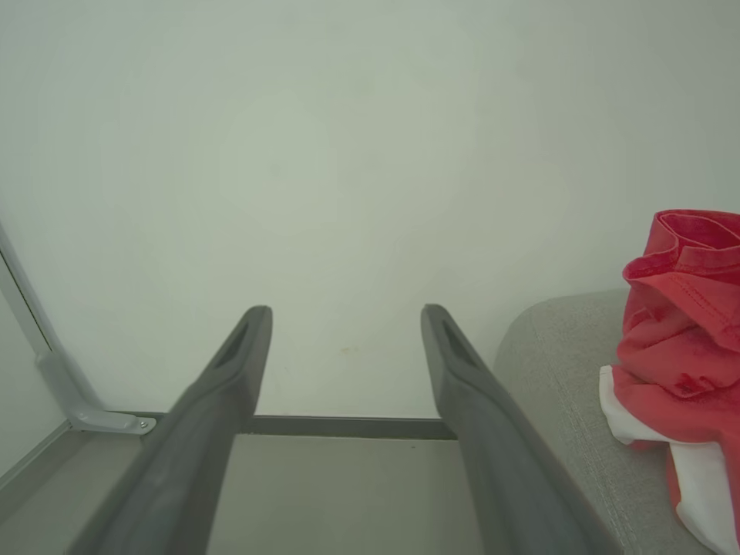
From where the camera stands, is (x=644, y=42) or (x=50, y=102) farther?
(x=50, y=102)

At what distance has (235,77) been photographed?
20.67 inches

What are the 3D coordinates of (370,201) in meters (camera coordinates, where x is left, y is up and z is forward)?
(0.001, 0.112, 0.562)

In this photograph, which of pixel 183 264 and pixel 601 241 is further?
pixel 183 264

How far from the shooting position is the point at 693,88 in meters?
0.449

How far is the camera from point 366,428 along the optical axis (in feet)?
2.406

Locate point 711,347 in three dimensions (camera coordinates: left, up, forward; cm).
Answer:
(-22.5, -4.6, 24.2)

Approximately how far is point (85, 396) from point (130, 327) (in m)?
0.264

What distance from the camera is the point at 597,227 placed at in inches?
20.68

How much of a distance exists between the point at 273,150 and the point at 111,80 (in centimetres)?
26.0

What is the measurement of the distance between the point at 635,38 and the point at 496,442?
0.556 metres

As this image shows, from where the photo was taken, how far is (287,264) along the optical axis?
24.53 inches

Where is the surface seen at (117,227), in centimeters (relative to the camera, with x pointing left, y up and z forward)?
(44.1, 8.7, 64.5)

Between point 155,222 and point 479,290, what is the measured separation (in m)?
0.545

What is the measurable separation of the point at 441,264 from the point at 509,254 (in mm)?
99

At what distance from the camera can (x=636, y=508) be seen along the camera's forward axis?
233 millimetres

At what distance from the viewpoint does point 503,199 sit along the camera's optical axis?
20.94 inches

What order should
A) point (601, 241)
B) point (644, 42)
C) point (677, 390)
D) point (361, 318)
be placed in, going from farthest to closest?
point (361, 318), point (601, 241), point (644, 42), point (677, 390)

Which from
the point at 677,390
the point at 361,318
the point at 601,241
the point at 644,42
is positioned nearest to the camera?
the point at 677,390

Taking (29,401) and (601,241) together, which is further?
(29,401)

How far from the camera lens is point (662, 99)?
0.459m

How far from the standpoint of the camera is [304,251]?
60.9 centimetres

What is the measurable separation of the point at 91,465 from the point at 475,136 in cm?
97.3
